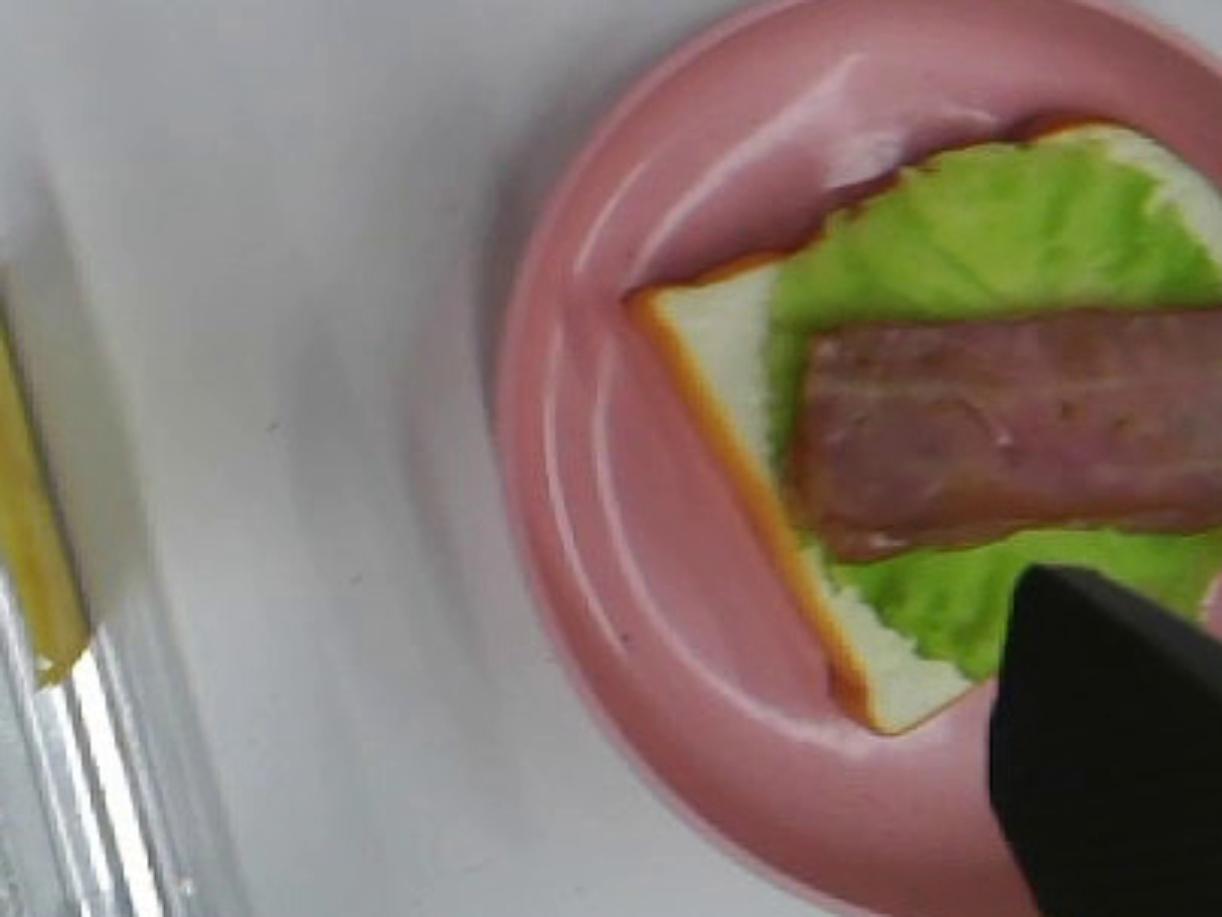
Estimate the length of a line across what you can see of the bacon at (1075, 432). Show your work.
Real size ≈ 4.5 cm
Edges: (1068, 311), (1081, 522)
Size in pixels = √((1081 - 1068)² + (522 - 311)²) = 211 px
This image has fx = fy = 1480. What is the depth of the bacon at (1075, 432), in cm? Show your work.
Depth = focal length · real size / size in pixels = 1480 · 4.5 / 211 = 31.6 cm
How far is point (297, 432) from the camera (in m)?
0.337
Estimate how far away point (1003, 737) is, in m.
0.121
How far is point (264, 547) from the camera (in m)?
0.335
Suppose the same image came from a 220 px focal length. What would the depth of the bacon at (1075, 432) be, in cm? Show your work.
Depth = focal length · real size / size in pixels = 220 · 4.5 / 211 = 4.7 cm
